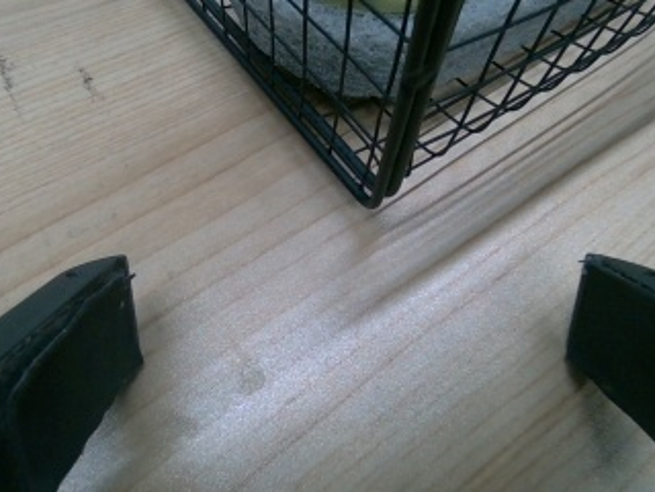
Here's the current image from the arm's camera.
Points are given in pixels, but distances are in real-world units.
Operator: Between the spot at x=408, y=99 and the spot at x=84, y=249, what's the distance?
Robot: 83 mm.
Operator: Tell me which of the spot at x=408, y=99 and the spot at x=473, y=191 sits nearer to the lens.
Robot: The spot at x=408, y=99.
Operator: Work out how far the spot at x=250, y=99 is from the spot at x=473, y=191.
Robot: 68 mm.
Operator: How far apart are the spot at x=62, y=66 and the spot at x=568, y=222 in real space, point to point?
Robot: 153 mm.
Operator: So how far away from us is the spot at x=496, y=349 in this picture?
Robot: 99 mm.
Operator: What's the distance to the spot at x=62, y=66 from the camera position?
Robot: 134 mm.
